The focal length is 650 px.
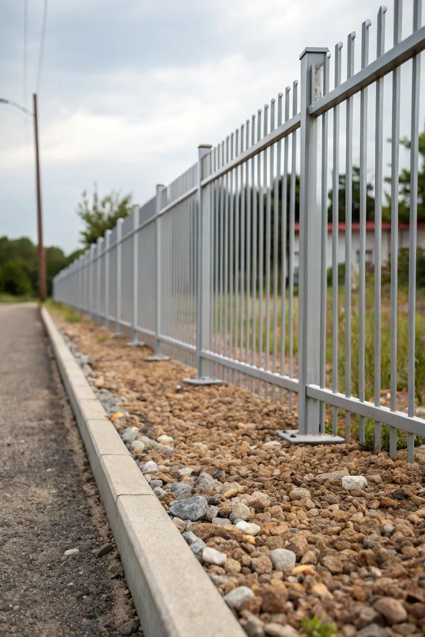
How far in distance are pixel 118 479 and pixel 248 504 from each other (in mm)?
659

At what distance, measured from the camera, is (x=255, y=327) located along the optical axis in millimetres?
4949

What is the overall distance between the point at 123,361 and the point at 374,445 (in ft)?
18.2

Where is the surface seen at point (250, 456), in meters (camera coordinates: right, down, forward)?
(0.21, 0.78, 3.68)

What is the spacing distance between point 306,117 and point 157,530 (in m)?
2.56

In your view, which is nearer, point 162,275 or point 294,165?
point 294,165

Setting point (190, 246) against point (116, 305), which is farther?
point (116, 305)

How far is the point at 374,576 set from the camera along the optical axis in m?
2.02

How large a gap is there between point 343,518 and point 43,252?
3384 cm

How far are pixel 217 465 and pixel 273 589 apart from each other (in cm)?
154

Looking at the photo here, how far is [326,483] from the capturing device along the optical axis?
3.02 meters

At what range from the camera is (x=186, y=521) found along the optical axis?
260cm

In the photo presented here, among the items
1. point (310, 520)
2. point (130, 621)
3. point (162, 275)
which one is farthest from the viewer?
point (162, 275)

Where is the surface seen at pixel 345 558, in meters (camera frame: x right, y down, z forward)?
(0.44, 0.80, 2.18)

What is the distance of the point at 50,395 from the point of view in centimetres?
669

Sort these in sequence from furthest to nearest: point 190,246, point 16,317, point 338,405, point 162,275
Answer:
point 16,317 → point 162,275 → point 190,246 → point 338,405

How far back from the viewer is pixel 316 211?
152 inches

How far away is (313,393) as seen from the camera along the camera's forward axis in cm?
385

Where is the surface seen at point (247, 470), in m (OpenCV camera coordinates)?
(0.18, 0.78, 3.35)

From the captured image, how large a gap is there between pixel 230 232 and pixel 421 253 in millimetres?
2960

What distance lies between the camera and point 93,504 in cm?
338

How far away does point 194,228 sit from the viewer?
6738mm

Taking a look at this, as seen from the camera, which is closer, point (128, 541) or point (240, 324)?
point (128, 541)
